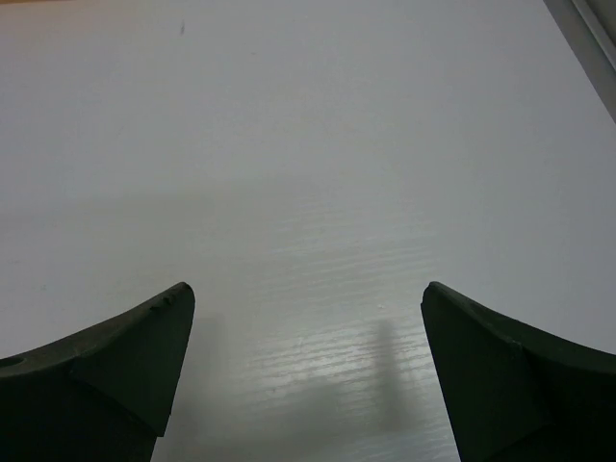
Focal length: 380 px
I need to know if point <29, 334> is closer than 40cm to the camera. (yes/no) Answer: yes
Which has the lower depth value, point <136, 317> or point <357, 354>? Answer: point <136, 317>
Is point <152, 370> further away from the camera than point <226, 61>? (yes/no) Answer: no
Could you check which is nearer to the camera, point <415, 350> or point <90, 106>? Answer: point <415, 350>
